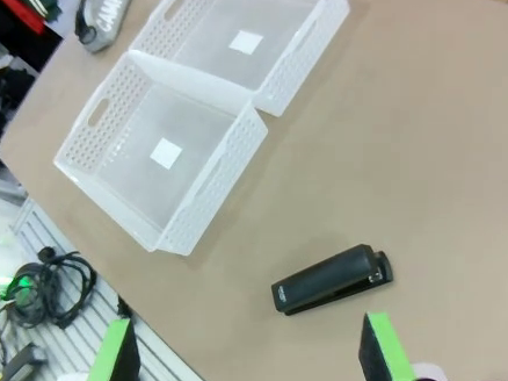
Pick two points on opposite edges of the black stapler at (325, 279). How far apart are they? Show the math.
True size: about 12.2 cm
Opposite edges: (273, 297), (387, 259)
Apparent size = sqrt((387 - 273)^2 + (297 - 259)^2) = 120 px
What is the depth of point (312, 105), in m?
0.52
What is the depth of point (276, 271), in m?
0.47
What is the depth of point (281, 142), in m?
0.52
